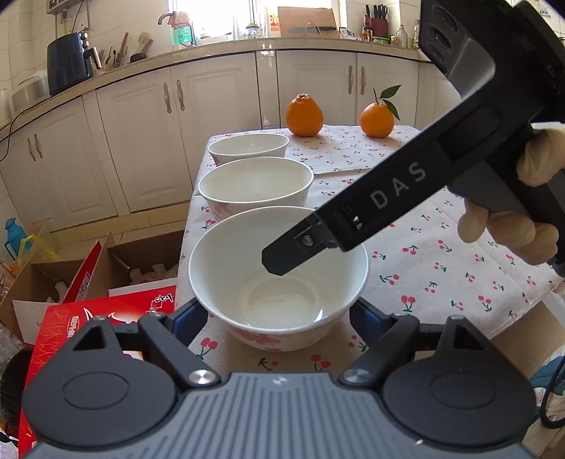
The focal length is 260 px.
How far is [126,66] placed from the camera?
79.5 centimetres

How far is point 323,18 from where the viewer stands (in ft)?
3.864

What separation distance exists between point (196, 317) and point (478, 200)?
0.510ft

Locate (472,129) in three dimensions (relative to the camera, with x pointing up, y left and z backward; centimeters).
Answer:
(3.4, -6.1, -6.1)

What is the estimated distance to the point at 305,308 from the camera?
17.3 cm

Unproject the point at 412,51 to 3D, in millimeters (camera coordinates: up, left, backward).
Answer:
(922, -658, -933)

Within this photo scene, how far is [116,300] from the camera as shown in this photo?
0.374 m

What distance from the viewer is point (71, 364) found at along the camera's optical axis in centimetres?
5.0

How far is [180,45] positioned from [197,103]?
56.8 centimetres

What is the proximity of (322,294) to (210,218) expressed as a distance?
0.173 meters

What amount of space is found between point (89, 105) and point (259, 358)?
1.320 meters

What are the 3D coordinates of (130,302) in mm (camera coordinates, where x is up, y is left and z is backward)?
(-105, 242, -370)

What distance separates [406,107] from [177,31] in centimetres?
137.9

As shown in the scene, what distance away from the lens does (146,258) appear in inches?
28.19

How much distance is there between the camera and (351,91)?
109.1 centimetres

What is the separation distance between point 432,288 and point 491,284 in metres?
0.068

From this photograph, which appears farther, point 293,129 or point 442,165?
point 293,129

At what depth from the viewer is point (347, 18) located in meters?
1.208

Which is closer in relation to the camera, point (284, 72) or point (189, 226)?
point (189, 226)

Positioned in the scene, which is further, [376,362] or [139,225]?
[139,225]

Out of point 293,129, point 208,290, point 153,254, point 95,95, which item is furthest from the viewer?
point 95,95

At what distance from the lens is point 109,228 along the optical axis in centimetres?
126.7

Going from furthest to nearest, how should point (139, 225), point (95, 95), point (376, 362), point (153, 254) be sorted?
point (139, 225) > point (95, 95) > point (153, 254) > point (376, 362)
